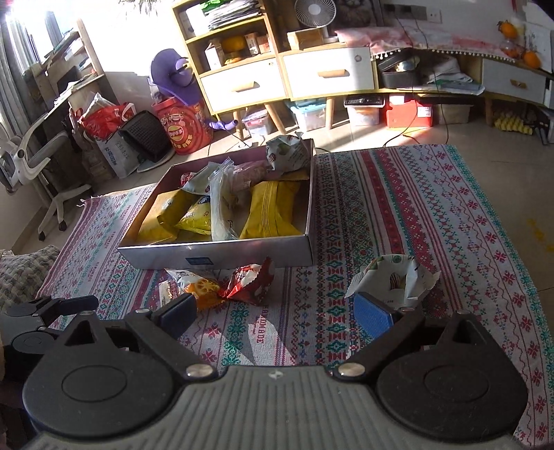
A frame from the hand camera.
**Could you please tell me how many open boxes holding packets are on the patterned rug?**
Just one

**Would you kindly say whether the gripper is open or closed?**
The gripper is open.

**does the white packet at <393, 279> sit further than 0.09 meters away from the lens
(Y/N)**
Y

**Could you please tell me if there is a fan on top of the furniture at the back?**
Yes, there is

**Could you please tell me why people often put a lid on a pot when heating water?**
A lid keeps the heat in, so the water boils sooner.

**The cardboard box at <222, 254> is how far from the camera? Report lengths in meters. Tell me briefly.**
Close to 0.259 meters.

